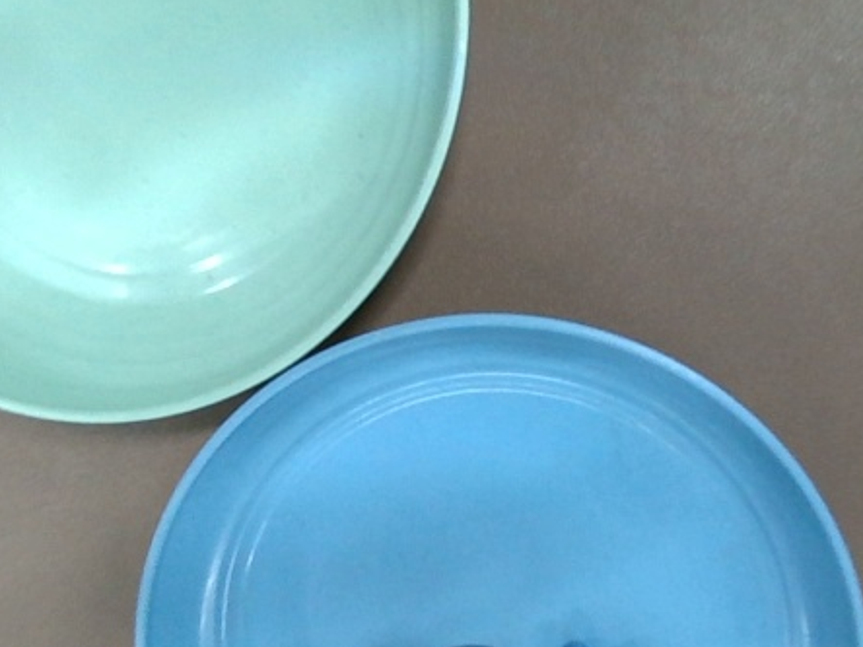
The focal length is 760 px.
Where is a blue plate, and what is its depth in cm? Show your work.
Pixel: (523, 486)
Endpoints: (153, 546), (854, 574)
Span in the image = √((854 − 153)² + (574 − 546)²) = 702 px
Real span ≈ 18.7 cm
Distance from the camera = focal length × real span / span in the image = 760 × 18.7 / 702 = 20.2 cm
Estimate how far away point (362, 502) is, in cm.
22.2
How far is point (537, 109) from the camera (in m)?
0.21
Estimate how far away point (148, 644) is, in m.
0.21
